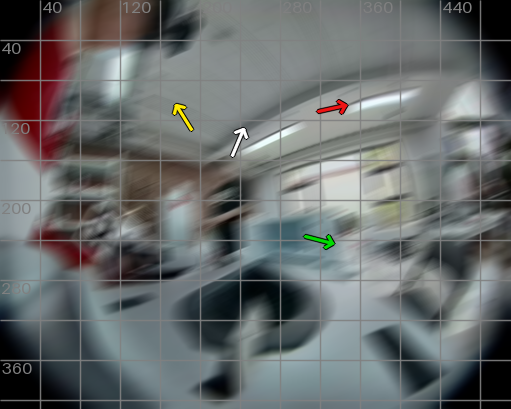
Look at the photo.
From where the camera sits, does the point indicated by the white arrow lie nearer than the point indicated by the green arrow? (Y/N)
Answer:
N
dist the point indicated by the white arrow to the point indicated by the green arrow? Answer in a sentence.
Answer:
A string stretched from the point indicated by the white arrow to the point indicated by the green arrow would measure 252 cm.
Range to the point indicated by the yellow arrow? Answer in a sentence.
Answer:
The z-distance from the camera to the point indicated by the yellow arrow is 146 cm.
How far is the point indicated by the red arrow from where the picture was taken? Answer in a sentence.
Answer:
The photo places the point indicated by the red arrow at a depth of 160 cm.
